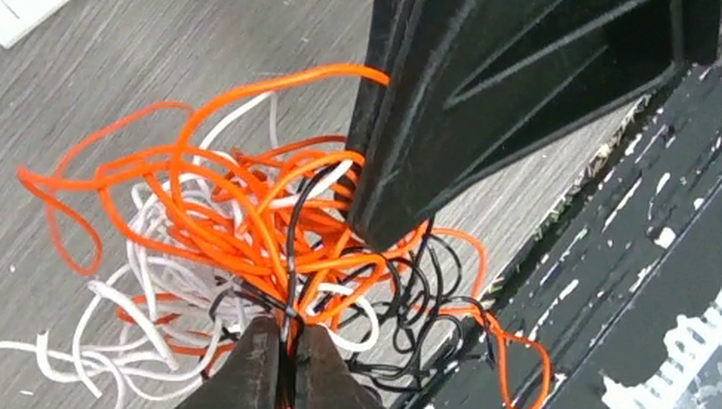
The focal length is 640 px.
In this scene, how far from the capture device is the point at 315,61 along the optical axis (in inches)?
14.35

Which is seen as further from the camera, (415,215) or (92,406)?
(92,406)

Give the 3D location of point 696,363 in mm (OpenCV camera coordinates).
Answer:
(207, 100, 413)

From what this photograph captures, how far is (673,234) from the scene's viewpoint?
0.41 m

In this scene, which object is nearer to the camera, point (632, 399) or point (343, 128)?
point (343, 128)

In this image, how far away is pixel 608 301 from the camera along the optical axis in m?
0.40

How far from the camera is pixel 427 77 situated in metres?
0.13

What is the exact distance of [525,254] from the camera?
392 millimetres

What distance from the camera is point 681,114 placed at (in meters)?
0.41

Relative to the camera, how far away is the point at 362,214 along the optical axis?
14.4 centimetres

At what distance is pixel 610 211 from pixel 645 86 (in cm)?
26.8

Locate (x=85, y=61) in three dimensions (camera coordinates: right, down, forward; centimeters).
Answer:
(-14.9, -7.7, 33.8)

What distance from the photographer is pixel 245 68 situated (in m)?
0.36

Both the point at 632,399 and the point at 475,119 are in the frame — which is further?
the point at 632,399

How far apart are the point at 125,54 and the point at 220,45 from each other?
5.2cm

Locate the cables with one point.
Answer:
(243, 228)

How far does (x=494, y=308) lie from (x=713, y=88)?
0.623 ft

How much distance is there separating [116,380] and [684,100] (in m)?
0.37
